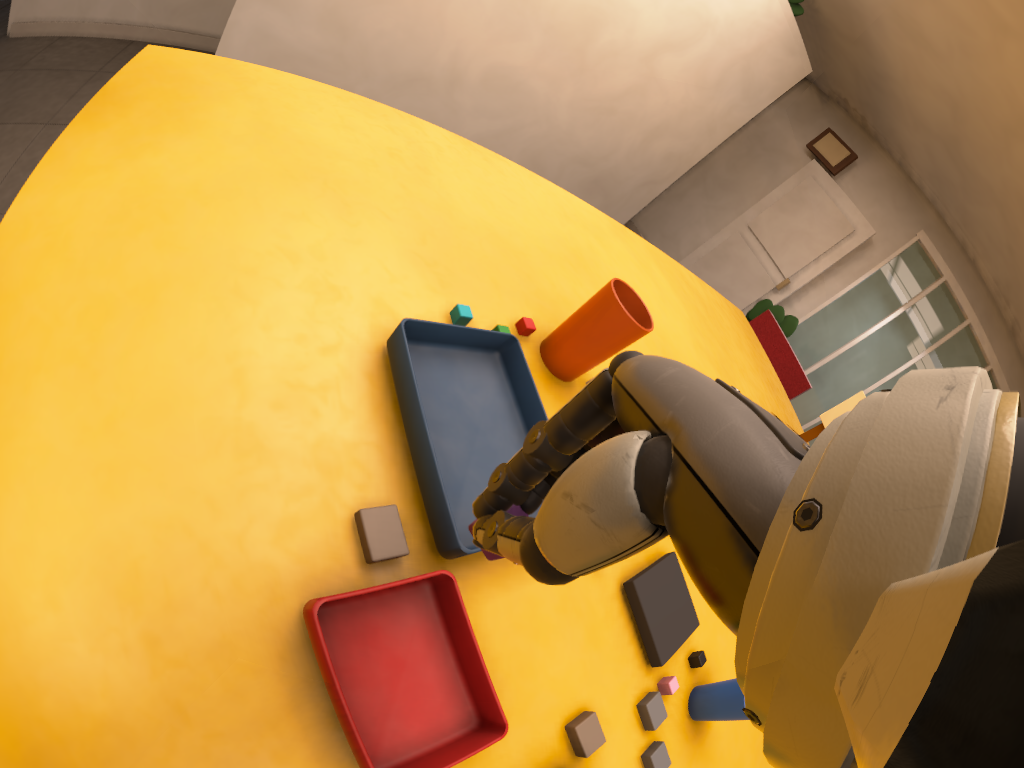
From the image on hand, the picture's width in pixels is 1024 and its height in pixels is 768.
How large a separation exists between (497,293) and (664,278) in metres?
0.840

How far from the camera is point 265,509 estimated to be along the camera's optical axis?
22.3 cm

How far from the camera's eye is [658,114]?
2.131m

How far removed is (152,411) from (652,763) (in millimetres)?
541

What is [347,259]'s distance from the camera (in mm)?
377

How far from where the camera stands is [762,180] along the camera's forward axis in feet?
10.851

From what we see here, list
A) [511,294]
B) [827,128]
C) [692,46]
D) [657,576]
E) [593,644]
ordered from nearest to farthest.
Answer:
1. [593,644]
2. [657,576]
3. [511,294]
4. [692,46]
5. [827,128]

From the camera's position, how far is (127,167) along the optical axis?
0.231 meters

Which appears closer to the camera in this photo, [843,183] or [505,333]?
[505,333]

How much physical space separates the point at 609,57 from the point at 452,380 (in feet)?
7.550

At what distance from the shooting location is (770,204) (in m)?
3.139

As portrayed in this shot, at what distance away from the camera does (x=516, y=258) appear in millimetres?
601

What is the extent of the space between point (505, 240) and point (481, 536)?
1.808 ft

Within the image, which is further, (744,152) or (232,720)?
(744,152)

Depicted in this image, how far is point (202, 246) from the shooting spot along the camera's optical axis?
269 millimetres

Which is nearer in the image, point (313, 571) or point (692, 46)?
point (313, 571)

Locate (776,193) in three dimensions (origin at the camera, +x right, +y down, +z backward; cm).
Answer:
(259.3, -186.7, -307.9)

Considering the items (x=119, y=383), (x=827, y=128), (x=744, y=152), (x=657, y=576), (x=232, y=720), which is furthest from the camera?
(x=744, y=152)

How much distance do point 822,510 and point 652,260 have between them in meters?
1.286

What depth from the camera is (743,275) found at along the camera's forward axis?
133.02 inches

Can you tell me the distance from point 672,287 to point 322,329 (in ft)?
3.661

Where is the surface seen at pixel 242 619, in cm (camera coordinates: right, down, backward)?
(-16.2, 14.2, -17.7)

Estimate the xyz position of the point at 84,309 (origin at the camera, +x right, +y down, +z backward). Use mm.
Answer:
(-316, -55, -175)
